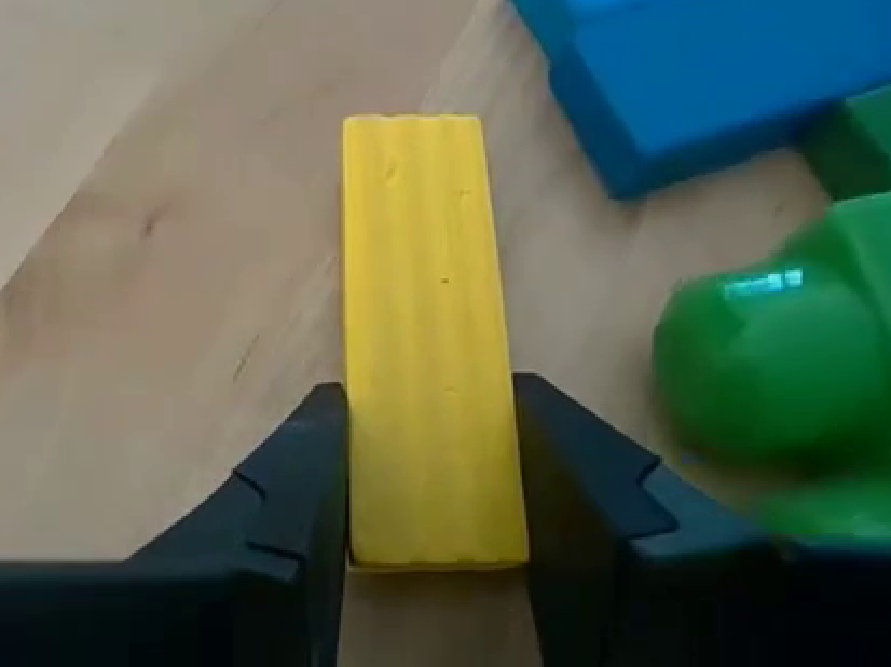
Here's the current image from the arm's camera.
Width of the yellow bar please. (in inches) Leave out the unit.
0.9

